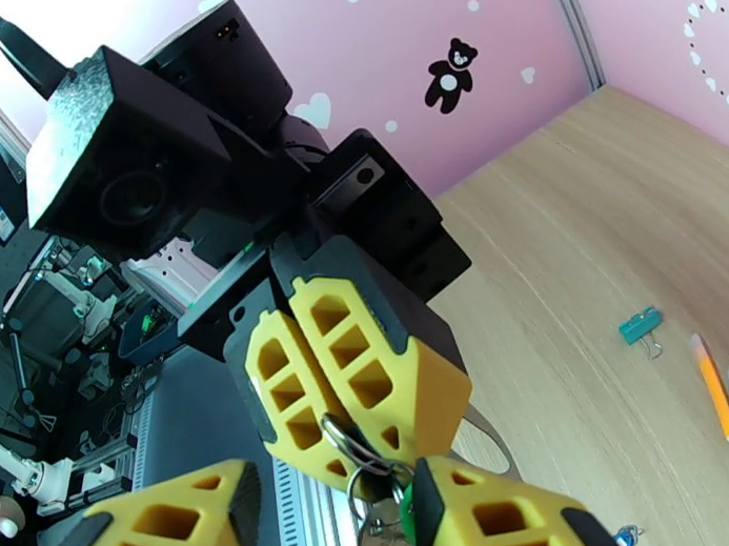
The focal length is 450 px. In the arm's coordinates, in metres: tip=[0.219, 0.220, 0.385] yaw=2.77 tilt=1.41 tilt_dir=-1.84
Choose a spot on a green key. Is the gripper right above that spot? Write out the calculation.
Green key: pixel (407, 508)
Spot straight below the gripper: (367, 495)
Offset right in the picture ≈ 0.008 m
Offset up in the picture ≈ -0.005 m
Picture right, in the arm's axes = (cos(yaw), sin(yaw)) = (cos(2.77), sin(2.77)) = (-0.932, 0.363)
Picture up, in the arm's axes = (-sin(yaw), cos(yaw)) = (-0.363, -0.932)
Move = offset right · picture right + offset up · picture up = 0.008 · (-0.932, 0.363) + (-0.005) · (-0.363, -0.932) = (-0.006, 0.008) m
New position = tip + move = (0.219, 0.220) + (-0.006, 0.008) = (0.213, 0.228) m
Length of the move = √((-0.006)² + 0.008²) = 0.010 m
Lined up (within 0.02 m)? 0.010 < 0.02, so yes
